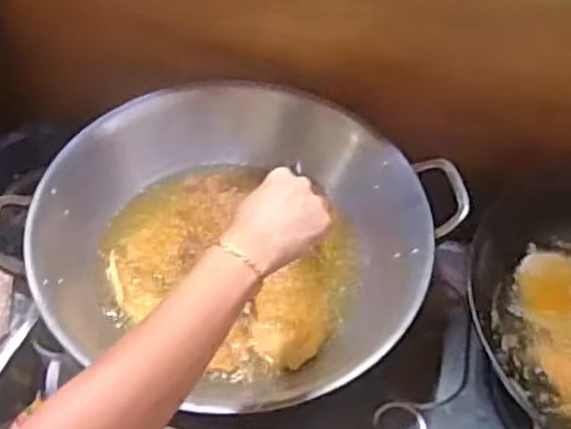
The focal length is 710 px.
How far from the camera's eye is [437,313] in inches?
34.16

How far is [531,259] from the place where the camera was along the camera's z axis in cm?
84.4

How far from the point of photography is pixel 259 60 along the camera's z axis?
1004mm

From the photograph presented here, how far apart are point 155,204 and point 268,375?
26.6 centimetres

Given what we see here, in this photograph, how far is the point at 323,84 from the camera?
0.992 meters

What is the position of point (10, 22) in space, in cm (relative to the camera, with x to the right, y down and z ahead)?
(-40.2, -28.1, 97.4)

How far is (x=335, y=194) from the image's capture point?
87.7 cm

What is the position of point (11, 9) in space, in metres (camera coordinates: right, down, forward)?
(-0.395, -0.297, 0.961)

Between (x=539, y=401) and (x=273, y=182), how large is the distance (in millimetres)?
370

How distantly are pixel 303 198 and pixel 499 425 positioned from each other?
1.244 feet

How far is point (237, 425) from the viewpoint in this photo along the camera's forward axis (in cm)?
75.2

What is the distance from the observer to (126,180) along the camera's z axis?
826mm

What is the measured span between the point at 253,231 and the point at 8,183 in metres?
0.631

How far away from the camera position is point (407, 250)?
0.794 meters

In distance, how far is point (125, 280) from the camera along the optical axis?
2.636 ft

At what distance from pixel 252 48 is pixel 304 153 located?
24.8 cm

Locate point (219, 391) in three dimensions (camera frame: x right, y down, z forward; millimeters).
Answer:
(-70, 178, 731)

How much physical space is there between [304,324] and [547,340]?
250 mm
